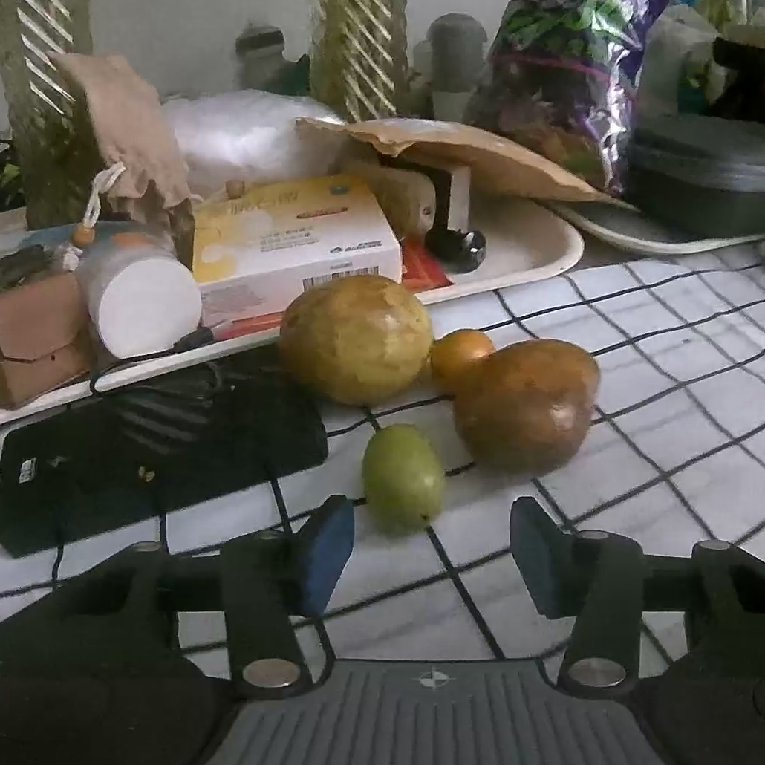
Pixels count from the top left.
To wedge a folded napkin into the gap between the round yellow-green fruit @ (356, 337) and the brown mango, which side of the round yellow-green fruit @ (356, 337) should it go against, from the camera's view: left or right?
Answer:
right
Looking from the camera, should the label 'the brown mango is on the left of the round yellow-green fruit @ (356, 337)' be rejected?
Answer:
yes
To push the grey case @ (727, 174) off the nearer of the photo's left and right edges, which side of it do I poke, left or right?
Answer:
left
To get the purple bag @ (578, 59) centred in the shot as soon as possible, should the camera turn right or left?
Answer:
right
